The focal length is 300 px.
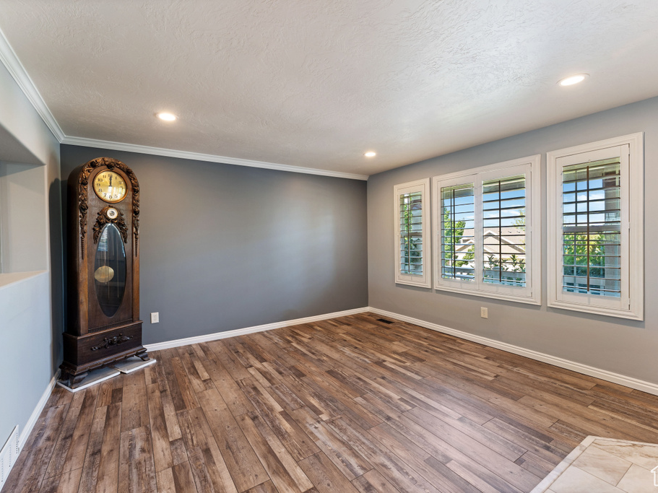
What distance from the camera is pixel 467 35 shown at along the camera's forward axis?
1700mm

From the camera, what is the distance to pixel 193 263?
372cm

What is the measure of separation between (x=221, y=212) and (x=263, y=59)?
2.43 metres

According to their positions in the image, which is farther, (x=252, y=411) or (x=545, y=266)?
(x=545, y=266)

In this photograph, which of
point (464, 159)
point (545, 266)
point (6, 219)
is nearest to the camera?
point (6, 219)

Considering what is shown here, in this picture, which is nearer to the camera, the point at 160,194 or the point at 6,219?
the point at 6,219

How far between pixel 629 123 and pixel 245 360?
4152mm

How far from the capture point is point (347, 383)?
2716 mm

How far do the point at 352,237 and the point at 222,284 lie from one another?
2.33 metres

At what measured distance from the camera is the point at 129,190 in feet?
9.53

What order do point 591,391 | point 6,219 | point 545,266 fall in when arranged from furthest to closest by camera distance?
point 545,266 → point 591,391 → point 6,219

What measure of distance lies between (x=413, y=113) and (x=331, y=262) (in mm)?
2772

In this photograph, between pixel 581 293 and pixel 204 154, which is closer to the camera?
pixel 581 293

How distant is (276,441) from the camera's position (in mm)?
1911

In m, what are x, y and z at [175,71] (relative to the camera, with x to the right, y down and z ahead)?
(-1.02, -1.16, 1.93)

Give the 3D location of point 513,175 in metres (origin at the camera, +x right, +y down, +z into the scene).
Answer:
(1.99, -0.77, 3.39)

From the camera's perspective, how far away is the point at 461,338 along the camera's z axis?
3.93 m

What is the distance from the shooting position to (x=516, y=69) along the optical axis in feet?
6.78

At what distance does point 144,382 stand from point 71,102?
2.44m

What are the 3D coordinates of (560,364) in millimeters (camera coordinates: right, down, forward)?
(2260, 1158, 3078)

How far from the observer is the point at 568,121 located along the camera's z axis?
119 inches

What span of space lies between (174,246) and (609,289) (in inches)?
175

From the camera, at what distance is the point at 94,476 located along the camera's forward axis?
5.14ft
